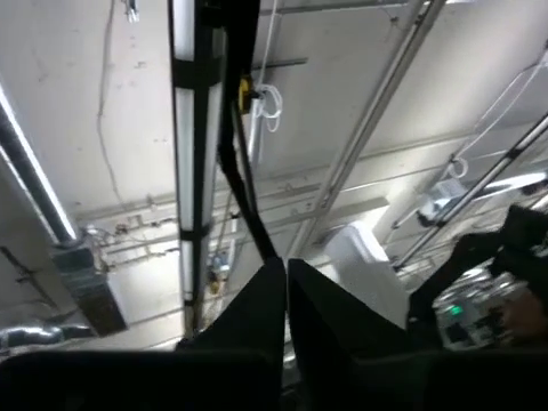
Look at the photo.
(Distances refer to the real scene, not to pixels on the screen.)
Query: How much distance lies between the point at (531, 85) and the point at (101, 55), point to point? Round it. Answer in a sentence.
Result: As the crow flies, the point at (531, 85) to the point at (101, 55) is 3.7m.
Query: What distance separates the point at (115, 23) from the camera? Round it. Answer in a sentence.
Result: The range from the camera to the point at (115, 23) is 2.0m.
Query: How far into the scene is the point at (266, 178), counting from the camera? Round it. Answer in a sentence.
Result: The distance from the camera to the point at (266, 178) is 3.5m.
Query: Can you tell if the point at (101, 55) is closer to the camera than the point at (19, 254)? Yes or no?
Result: yes
